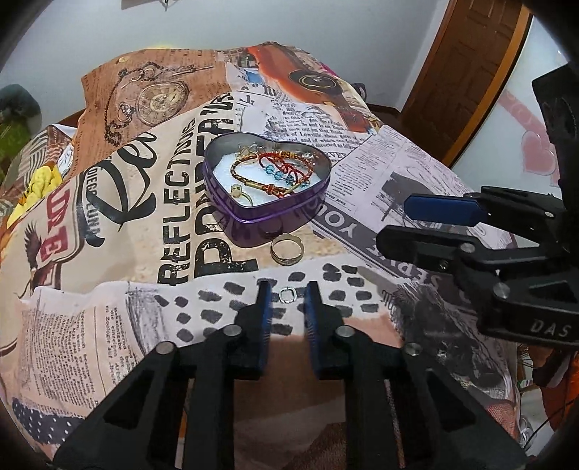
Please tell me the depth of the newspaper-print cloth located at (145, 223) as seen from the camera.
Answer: 15 cm
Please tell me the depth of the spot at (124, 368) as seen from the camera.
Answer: 8 cm
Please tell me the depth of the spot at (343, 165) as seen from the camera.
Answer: 22 cm
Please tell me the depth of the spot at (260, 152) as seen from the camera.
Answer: 18 cm
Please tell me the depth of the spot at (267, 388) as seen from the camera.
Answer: 8 cm
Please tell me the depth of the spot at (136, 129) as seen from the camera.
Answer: 34 cm
